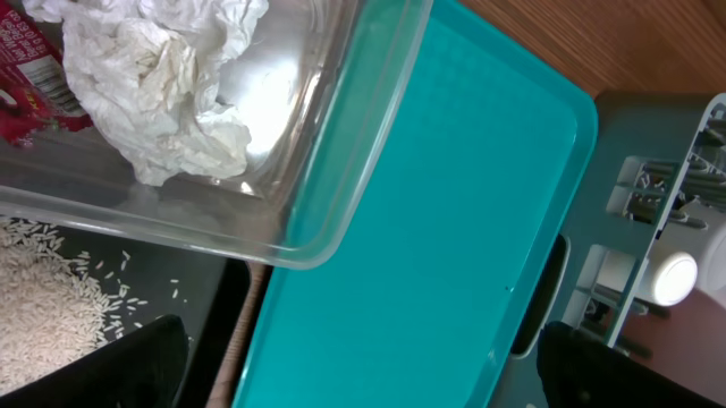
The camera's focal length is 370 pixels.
Is the surface at x=243, y=346 at less than 50 centimetres from the camera? yes
The surface at x=483, y=161 vs the surface at x=59, y=376, which is nearer the lens? surface at x=59, y=376
Could you estimate how far the surface at x=590, y=71 is from the camera in cm? No need to be exact. 40
Estimate the extra distance from the camera to the surface at x=575, y=87 compared with the surface at x=93, y=305. (in cm) No need to be exact. 13
Estimate depth: the surface at x=318, y=304. (in cm) No need to be exact. 32
